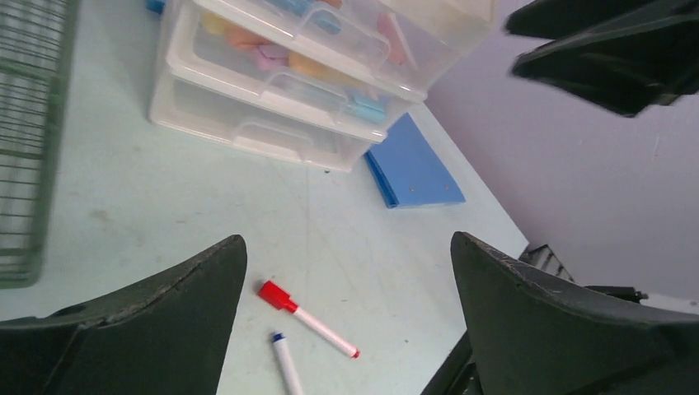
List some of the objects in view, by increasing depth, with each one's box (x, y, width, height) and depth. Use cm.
1. clear plastic storage box: [162, 0, 251, 139]; 29.1 cm
2. red whiteboard marker: [258, 281, 101, 77]; 29.4 cm
3. green dish rack: [0, 0, 79, 288]; 30.1 cm
4. clear plastic storage box: [189, 0, 307, 103]; 30.6 cm
5. clear plastic storage box: [150, 23, 234, 148]; 32.6 cm
6. blue folder: [366, 114, 99, 94]; 50.6 cm

